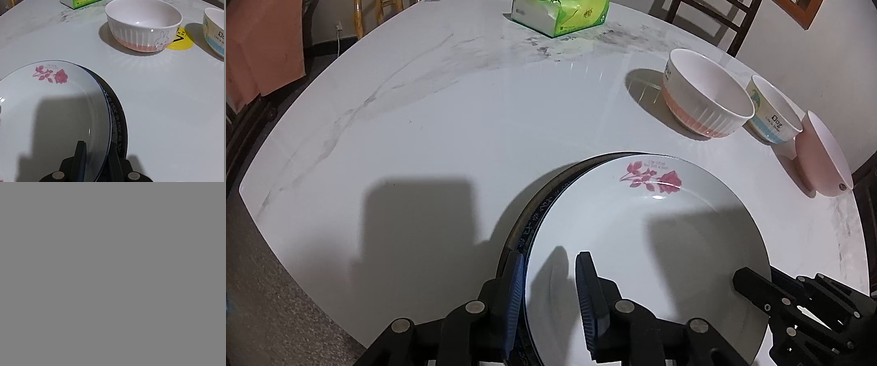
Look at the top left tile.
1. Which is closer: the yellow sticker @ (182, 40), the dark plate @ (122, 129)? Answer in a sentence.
Depth-wise, of the yellow sticker @ (182, 40) and the dark plate @ (122, 129), the nearer is the dark plate.
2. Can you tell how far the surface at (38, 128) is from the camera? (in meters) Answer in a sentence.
Along the camera's viewing axis, the surface at (38, 128) is 0.157 meters out.
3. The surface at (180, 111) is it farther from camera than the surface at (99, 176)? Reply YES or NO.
YES
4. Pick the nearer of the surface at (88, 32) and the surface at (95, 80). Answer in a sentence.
Comparing how far the surface at (88, 32) and the surface at (95, 80) are from the camera, the nearer is the surface at (95, 80).
